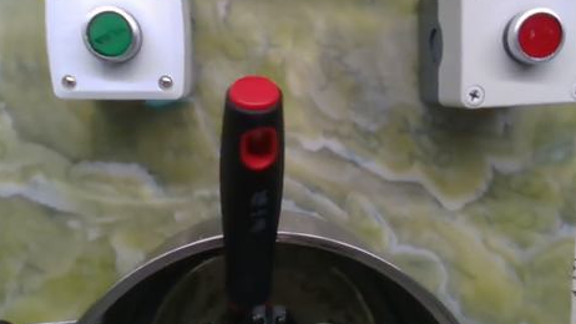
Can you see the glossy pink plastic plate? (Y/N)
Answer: N
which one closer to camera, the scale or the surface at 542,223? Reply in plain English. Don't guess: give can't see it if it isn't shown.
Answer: can't see it
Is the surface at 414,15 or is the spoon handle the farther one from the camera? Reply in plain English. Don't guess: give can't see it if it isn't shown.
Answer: In terms of distance to the camera, between the surface at 414,15 and the spoon handle the larger belongs to the surface at 414,15.
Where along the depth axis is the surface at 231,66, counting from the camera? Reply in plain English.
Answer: The estimated depth of the surface at 231,66 from the camera is 386 millimetres.
